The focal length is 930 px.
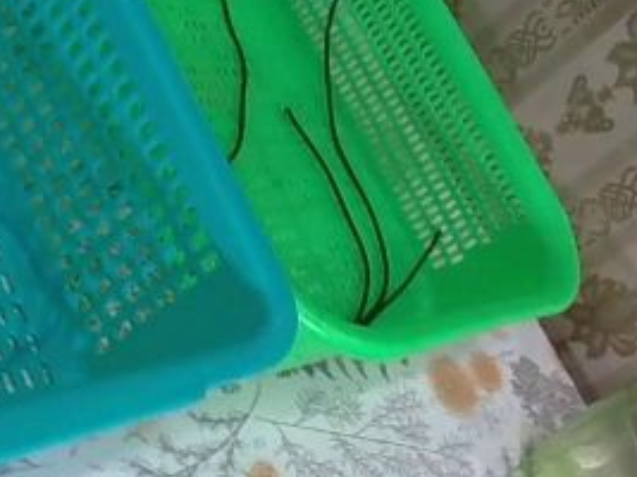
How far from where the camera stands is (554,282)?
0.534 m

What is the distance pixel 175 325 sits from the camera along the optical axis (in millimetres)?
377

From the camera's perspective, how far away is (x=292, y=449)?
464mm

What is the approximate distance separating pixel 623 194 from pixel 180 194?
1.372 ft

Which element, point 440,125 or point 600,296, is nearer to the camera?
point 440,125

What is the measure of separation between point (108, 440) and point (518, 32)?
1.586 feet

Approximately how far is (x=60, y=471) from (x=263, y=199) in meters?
0.223

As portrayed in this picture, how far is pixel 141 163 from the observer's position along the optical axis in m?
0.393

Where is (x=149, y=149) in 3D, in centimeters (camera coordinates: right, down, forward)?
(-6.9, -3.6, 39.1)

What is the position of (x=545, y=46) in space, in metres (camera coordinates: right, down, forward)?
(0.172, -0.144, 0.724)

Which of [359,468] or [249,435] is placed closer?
[249,435]

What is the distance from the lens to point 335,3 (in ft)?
2.145

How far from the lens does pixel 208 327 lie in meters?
0.364

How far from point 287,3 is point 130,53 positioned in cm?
29.3

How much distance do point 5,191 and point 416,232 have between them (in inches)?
10.83

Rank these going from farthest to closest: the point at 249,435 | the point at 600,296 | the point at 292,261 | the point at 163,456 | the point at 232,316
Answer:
the point at 600,296 > the point at 292,261 > the point at 249,435 > the point at 163,456 > the point at 232,316

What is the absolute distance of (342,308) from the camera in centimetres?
54.4

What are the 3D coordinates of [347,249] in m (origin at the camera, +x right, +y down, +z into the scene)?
(0.018, 0.008, 0.576)

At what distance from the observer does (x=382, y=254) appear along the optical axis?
0.592m

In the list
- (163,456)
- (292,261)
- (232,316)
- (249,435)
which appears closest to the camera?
(232,316)

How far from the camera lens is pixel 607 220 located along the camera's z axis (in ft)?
2.304

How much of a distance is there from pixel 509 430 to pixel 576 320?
172mm
